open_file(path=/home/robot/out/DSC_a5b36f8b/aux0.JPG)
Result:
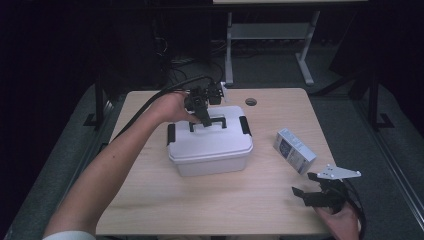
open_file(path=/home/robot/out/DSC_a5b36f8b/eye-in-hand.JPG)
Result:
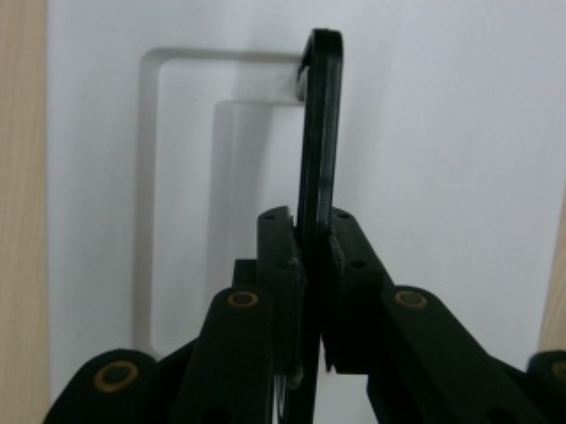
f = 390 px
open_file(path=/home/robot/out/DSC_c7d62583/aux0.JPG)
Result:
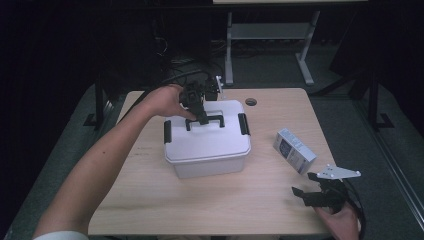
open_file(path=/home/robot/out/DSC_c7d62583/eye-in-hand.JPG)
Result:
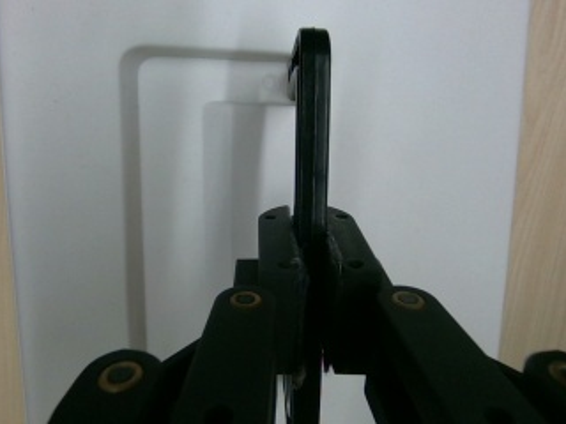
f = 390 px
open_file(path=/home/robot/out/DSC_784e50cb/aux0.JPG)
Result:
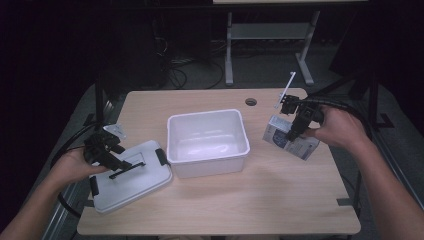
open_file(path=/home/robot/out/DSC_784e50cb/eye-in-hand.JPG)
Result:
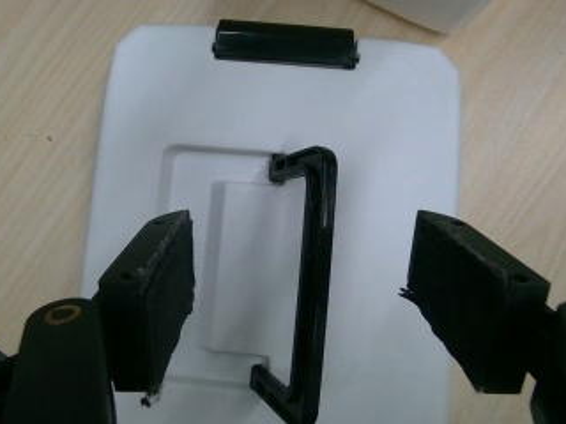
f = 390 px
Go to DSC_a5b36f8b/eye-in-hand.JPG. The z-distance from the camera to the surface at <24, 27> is 10.2 in.
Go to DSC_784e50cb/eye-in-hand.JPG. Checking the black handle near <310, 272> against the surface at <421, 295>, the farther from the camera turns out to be the black handle near <310, 272>.
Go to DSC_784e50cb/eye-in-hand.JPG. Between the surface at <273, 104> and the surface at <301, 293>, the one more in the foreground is the surface at <301, 293>.
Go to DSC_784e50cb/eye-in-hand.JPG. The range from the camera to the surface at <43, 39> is 8.4 in.
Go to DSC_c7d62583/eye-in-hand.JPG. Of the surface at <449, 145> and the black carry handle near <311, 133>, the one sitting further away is the surface at <449, 145>.
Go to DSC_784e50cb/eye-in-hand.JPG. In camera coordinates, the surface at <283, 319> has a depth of 7.1 in.
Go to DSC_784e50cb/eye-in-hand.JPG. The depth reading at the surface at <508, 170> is 8.4 in.
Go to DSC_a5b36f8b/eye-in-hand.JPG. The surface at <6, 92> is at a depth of 10.5 in.
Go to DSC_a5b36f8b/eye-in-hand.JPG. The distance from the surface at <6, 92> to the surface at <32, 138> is 1.5 in.
